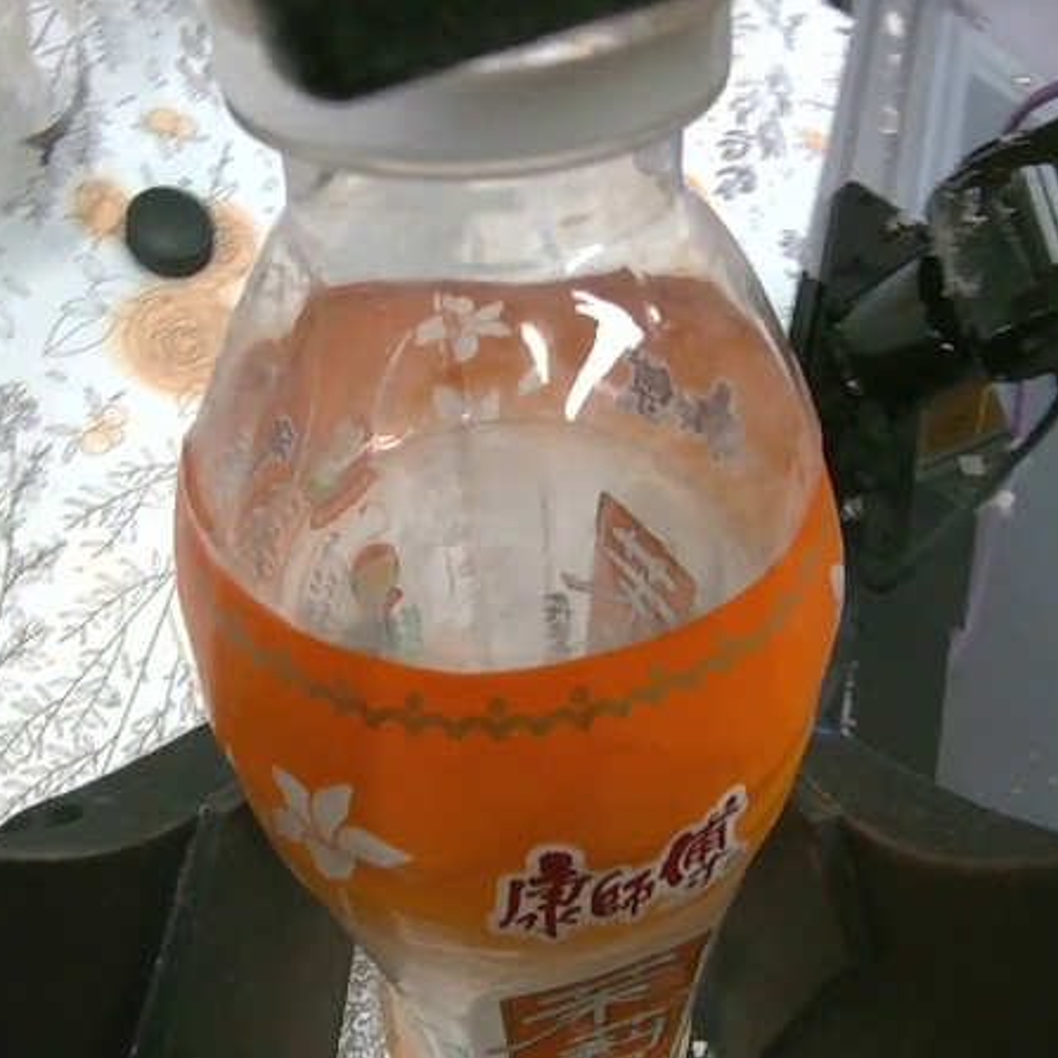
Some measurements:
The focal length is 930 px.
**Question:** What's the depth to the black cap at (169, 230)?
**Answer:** 321 mm

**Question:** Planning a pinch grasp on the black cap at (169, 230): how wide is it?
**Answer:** 29 mm

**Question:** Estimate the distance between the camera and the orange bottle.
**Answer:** 64 mm

